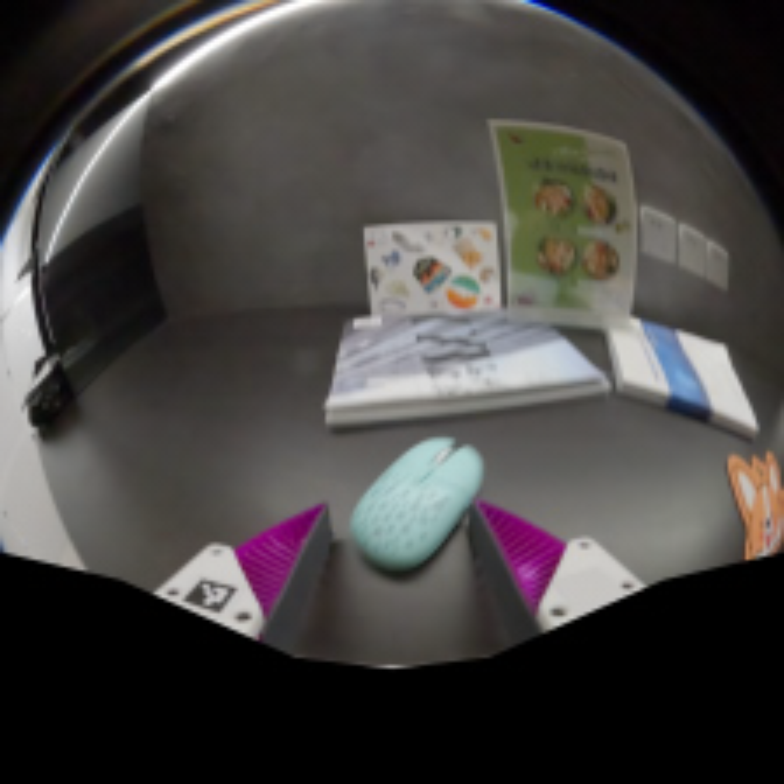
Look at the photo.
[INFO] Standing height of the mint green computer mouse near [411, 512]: 51 millimetres
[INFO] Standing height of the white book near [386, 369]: 25 millimetres
